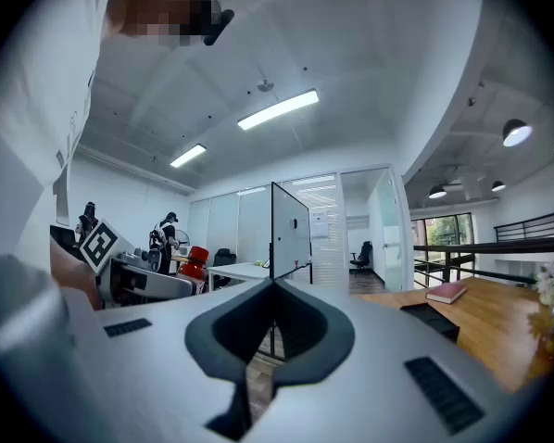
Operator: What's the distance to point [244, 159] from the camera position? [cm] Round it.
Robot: 340 cm.
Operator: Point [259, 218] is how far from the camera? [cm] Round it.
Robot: 290 cm.
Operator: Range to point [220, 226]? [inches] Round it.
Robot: 132 in.
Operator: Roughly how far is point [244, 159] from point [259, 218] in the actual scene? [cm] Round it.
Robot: 170 cm.
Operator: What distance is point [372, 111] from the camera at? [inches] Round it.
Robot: 80 in.
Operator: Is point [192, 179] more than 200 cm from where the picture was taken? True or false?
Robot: True.
